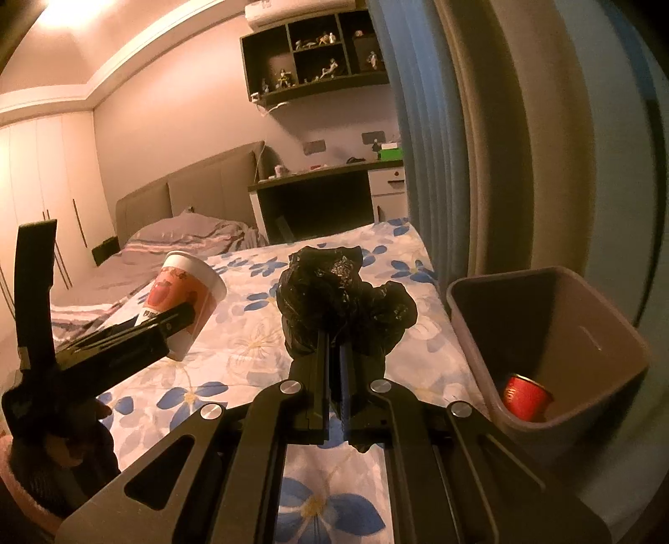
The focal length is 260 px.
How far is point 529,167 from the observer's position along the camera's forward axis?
31.6 cm

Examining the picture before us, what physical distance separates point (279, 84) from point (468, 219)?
5.741ft

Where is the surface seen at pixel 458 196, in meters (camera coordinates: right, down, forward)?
(0.296, -0.184, 0.540)

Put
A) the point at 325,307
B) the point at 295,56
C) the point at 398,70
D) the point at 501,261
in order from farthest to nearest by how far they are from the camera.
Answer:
the point at 295,56
the point at 398,70
the point at 501,261
the point at 325,307

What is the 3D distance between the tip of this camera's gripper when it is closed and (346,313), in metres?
0.019

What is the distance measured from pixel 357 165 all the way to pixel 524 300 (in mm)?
1248

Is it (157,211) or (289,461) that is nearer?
(289,461)

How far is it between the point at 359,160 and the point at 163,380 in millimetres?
1894

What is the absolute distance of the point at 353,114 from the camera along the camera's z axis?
5.577 ft

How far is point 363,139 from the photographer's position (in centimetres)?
178.7

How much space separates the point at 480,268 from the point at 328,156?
170.4 cm

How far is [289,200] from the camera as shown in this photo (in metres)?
1.731

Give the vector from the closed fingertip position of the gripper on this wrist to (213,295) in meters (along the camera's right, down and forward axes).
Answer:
(-0.109, -0.018, 0.085)

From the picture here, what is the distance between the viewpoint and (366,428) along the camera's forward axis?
0.067 m

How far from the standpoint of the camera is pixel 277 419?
0.217ft

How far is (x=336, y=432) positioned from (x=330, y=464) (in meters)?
0.035

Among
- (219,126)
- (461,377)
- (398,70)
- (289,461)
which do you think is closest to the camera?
(289,461)

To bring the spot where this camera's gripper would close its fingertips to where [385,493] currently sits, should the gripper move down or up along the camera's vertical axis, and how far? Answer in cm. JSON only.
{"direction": "down", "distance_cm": 13.1}

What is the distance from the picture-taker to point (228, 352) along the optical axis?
336 mm

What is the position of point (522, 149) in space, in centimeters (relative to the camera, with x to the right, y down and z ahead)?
(32.2, -21.2, 31.3)

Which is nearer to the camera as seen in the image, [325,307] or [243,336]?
[325,307]

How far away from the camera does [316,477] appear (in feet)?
0.537

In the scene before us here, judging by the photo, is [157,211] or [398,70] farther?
[157,211]

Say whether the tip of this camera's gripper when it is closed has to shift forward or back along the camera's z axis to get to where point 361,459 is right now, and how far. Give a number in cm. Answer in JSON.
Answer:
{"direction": "forward", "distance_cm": 4.6}

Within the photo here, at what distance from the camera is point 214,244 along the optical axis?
144.7cm

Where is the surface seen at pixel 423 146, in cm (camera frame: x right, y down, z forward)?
(33.4, -47.2, 83.4)

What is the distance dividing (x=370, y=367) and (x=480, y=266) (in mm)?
466
